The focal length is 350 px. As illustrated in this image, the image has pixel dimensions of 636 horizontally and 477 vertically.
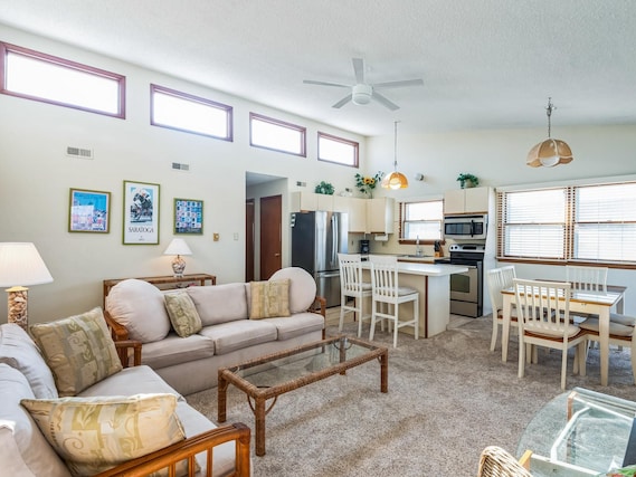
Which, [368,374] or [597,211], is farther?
[597,211]

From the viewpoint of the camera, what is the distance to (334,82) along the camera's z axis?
14.2 feet

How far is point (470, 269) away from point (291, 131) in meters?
3.86

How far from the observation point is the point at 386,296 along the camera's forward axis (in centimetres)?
427

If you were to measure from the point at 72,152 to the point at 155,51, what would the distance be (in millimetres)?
1496

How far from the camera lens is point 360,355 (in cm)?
276

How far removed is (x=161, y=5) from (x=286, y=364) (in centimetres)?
318

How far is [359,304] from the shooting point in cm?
446

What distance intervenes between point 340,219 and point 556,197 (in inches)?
135

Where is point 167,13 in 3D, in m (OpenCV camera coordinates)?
(-1.35, -2.01, 3.11)

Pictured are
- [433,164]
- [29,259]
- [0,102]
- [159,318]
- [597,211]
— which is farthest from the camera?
[433,164]

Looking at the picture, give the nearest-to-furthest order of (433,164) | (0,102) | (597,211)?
(0,102) → (597,211) → (433,164)

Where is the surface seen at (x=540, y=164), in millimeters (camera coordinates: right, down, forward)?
(2406, -796, 3719)

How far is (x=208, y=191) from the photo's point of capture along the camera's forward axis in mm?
5089

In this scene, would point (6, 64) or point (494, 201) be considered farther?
point (494, 201)

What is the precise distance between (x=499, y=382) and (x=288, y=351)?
6.26 ft

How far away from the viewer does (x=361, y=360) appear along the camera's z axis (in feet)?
8.65

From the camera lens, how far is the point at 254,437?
89.6 inches

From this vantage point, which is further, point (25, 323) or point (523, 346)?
point (523, 346)

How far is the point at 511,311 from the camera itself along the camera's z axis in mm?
3691

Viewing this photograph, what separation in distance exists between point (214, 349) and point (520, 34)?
363 cm

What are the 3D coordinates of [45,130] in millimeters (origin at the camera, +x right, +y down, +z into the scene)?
(-2994, -1190, 3830)

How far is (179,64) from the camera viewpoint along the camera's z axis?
13.9 feet
